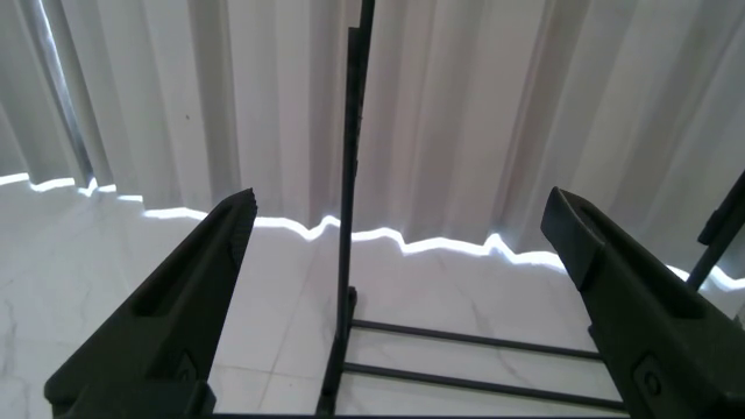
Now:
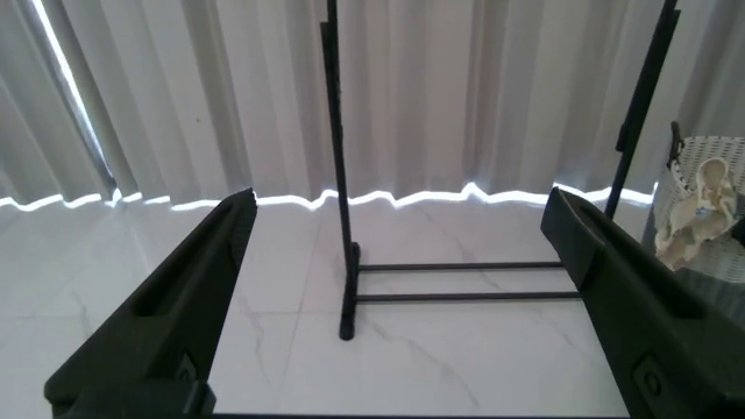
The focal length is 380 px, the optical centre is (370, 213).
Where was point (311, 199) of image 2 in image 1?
[308, 226]
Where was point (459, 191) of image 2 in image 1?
[481, 243]
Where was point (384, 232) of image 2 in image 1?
[388, 278]
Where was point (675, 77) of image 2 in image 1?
out of view
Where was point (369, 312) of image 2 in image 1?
[356, 386]
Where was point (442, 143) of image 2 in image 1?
[470, 184]
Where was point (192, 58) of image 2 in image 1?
[196, 45]
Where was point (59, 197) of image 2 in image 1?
[25, 177]
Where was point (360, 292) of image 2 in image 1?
[349, 356]
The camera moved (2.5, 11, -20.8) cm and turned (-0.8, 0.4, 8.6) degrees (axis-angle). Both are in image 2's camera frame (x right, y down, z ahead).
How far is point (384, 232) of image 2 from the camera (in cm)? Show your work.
Same point in image 1: (388, 278)
Lens distortion: small
Corrected for the turn = (388, 278) rotated by (0.8, -0.4, -8.6) degrees = (394, 269)
Shift in y = 269 - 232 = 37 px
Pixels from centre = 269 - 213 = 56 px
Depth = (focal length * move down - pixels from centre * move ahead) / shift = (380 * 11 - 56 * (-20.8)) / 37 = (4180 - (-1164.8)) / 37 = 5344.8 / 37 = 144.5 cm
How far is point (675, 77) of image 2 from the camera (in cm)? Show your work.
Same point in image 1: out of view, so can't triangulate
Depth by eye: about 136.4 cm
